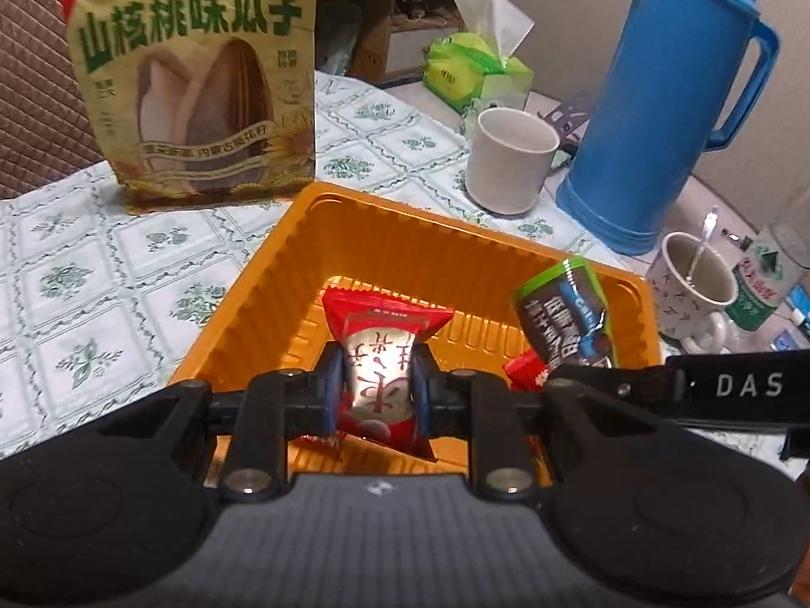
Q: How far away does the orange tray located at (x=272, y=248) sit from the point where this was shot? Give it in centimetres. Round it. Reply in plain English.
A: The orange tray located at (x=272, y=248) lies at roughly 28 cm from the camera.
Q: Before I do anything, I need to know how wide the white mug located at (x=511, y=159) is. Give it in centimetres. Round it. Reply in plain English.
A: Measured across, the white mug located at (x=511, y=159) comes to 8 cm.
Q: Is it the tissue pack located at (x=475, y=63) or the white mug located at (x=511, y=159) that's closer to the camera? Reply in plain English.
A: The tissue pack located at (x=475, y=63) and the white mug located at (x=511, y=159) differ in depth, and the closer of them is the white mug.
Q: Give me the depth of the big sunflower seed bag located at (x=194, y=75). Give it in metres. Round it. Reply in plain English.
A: Measured from the camera, the big sunflower seed bag located at (x=194, y=75) is 0.30 m away.
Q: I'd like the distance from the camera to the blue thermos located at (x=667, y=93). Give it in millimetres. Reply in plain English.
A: Along the camera's viewing axis, the blue thermos located at (x=667, y=93) is 324 mm out.
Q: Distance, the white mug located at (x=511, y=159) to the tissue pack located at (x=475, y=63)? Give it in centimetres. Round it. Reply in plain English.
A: The vector from the white mug located at (x=511, y=159) to the tissue pack located at (x=475, y=63) has a length of 24 cm.
